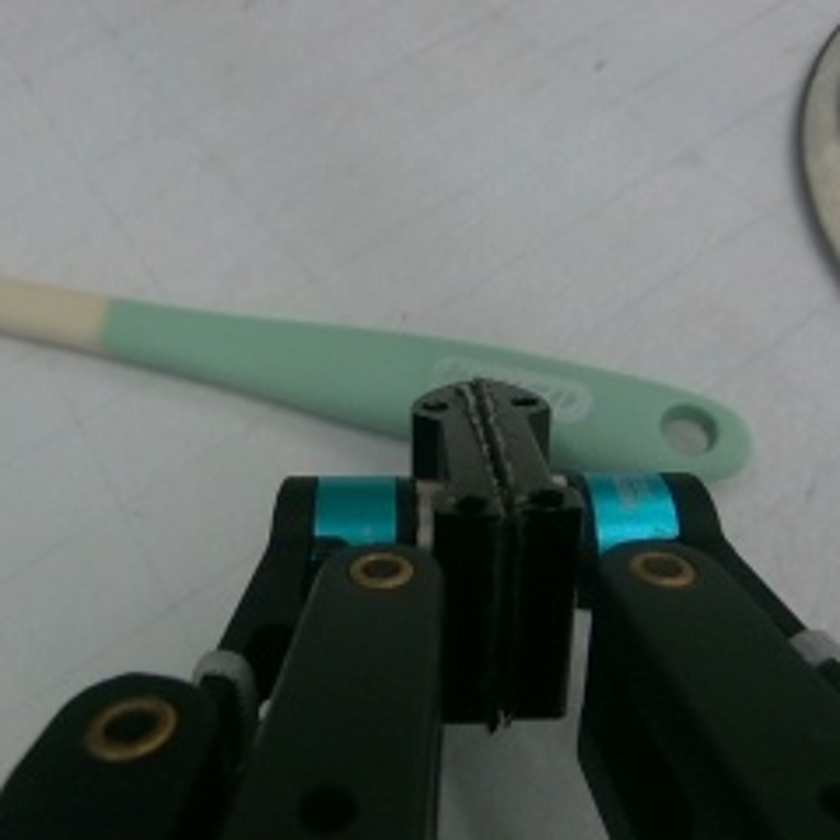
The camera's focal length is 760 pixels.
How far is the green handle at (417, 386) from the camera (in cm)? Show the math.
Physical size ≈ 10.9 cm
Edge pixels: (103, 326), (746, 449)
Size in the image = √((746 − 103)² + (449 − 326)²) = 655 px
Depth = focal length × physical size / size in the image = 760 × 10.9 / 655 = 12.6 cm
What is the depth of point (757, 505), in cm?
10.5
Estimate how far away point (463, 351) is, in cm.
12.3
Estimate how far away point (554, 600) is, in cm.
7.6
